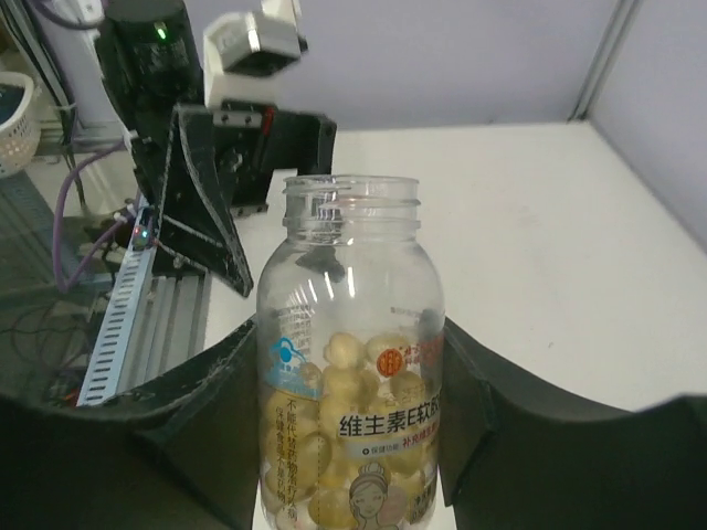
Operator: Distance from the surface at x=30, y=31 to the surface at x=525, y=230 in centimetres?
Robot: The distance is about 81.2 centimeters.
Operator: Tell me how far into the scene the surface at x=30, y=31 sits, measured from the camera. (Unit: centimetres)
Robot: I'd estimate 65.3 centimeters.
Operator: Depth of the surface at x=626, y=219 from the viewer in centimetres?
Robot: Roughly 66.7 centimeters.
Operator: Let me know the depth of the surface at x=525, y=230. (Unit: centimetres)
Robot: The depth is 64.3 centimeters.
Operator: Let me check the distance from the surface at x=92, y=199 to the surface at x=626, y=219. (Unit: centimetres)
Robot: Around 91.3 centimeters.
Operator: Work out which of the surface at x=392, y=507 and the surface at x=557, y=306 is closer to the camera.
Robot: Going with the surface at x=392, y=507.
